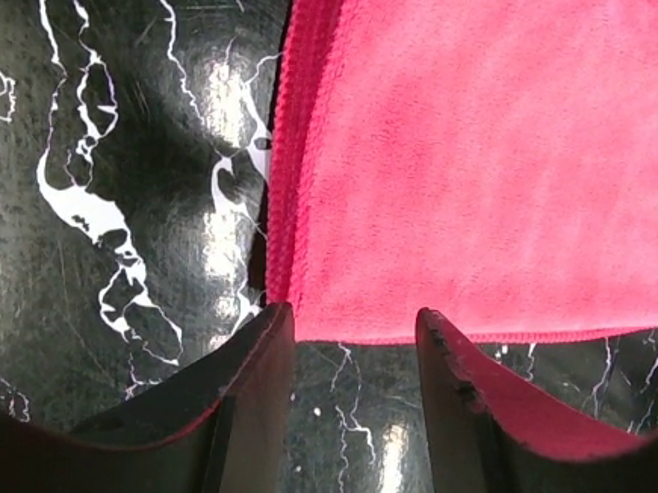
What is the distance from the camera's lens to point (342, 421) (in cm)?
26.8

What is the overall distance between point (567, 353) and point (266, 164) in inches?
7.79

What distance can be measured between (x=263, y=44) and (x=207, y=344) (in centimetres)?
11.3

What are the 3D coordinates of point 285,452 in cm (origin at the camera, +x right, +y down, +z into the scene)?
(-1.9, 9.1, 26.2)

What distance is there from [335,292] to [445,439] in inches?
4.83

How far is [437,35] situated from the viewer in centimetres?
20.1

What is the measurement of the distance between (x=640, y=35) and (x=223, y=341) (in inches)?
8.25

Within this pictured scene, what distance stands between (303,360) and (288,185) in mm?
80

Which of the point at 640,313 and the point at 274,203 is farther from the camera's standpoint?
the point at 640,313

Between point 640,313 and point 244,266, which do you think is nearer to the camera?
point 244,266

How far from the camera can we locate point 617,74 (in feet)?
0.776

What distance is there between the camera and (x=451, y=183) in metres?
0.226

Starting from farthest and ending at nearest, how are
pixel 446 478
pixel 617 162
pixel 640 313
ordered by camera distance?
pixel 640 313 → pixel 617 162 → pixel 446 478

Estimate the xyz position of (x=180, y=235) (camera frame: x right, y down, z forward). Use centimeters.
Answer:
(-5.3, -0.4, 21.3)

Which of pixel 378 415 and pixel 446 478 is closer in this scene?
pixel 446 478

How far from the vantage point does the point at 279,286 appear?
0.215 metres

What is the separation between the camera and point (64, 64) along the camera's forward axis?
0.183 meters

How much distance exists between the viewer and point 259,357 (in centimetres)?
10.1

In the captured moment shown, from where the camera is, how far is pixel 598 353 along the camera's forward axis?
31.9 centimetres

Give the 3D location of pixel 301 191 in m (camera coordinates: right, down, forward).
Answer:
(-0.009, -0.019, 0.199)

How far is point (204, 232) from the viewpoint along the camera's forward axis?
0.216m

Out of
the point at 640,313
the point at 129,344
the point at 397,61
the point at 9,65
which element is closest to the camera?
the point at 9,65

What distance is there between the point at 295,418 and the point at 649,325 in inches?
7.64
